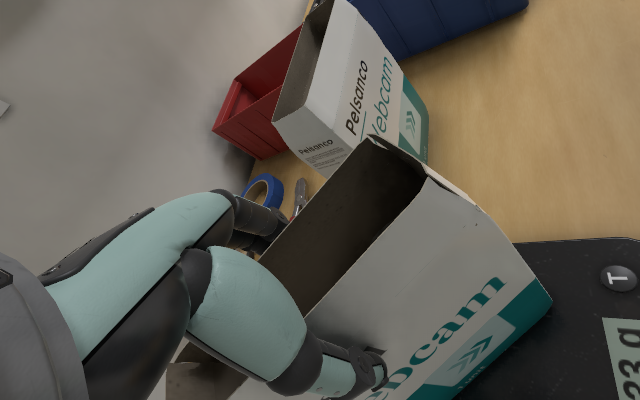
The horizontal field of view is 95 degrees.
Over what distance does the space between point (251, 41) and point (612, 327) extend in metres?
0.83

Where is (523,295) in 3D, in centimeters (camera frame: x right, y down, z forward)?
(11.7, 5.5, 17.0)

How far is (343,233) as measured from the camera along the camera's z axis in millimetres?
160

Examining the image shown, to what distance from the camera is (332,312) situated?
4.15 inches

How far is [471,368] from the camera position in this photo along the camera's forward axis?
202mm

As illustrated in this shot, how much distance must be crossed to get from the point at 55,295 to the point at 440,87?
0.44 metres

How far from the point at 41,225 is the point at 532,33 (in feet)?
2.21

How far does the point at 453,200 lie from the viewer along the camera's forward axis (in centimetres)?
10.2

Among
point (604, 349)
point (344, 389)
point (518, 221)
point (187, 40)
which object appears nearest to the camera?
point (344, 389)

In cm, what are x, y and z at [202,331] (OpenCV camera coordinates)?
(-2.8, 3.1, 7.1)

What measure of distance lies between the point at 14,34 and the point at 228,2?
0.44 meters

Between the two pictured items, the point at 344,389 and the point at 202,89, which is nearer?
the point at 344,389

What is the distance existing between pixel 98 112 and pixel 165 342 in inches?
22.18

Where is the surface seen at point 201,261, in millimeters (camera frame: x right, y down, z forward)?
(-30, 15, 74)

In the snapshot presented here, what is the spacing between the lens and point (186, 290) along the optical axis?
0.07 meters

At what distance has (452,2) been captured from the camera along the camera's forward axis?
37.9 centimetres

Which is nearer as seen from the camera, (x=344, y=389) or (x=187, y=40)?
(x=344, y=389)

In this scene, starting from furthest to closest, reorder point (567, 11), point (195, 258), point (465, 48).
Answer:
point (465, 48) → point (567, 11) → point (195, 258)

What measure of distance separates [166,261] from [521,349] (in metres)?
0.25

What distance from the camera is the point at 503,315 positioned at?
0.17 m

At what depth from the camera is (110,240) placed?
0.219 feet

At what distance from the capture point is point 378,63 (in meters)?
0.30

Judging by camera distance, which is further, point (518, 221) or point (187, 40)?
point (187, 40)
